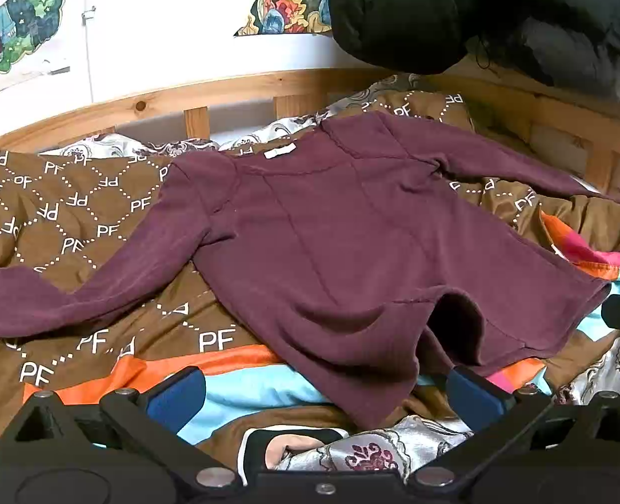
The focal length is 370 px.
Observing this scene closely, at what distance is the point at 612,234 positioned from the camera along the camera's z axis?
32.9 centimetres

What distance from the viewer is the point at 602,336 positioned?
0.26 metres

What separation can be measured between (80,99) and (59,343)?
1.777ft

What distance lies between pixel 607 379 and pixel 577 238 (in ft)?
0.56

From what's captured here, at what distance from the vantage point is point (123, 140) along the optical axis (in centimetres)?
60.4

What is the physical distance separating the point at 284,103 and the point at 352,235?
1.340ft

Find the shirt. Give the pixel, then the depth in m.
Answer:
[347, 245], 0.428 m

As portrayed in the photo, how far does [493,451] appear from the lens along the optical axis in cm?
6.1

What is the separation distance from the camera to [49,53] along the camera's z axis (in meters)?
0.52

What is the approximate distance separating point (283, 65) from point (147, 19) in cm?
31.2

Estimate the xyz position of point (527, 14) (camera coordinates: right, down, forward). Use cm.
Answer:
(32.7, -37.7, 41.8)

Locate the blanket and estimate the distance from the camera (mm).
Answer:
(47, 215), 405 mm

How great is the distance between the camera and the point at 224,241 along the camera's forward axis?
0.44 metres

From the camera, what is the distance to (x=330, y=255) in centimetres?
41.2

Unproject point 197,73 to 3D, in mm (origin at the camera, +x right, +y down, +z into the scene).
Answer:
(-231, -364, 676)

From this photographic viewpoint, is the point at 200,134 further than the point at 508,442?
Yes

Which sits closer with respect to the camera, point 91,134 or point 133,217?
point 133,217

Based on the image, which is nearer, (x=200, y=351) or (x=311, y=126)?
(x=200, y=351)

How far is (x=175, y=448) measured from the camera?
66mm
